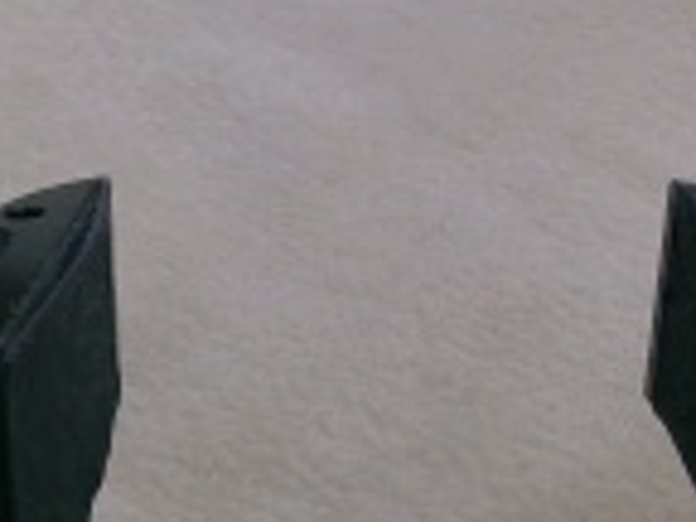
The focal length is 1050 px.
[INFO] camera-to-pixel (x=215, y=442) distance: 0.170m
[INFO] camera-to-pixel (x=567, y=181) distance: 0.206m
[INFO] camera-to-pixel (x=273, y=302) distance: 0.186m
[INFO] camera-to-pixel (x=166, y=36) distance: 0.219m
[INFO] camera-to-pixel (x=70, y=123) distance: 0.203m
[INFO] camera-to-pixel (x=331, y=466) distance: 0.170m
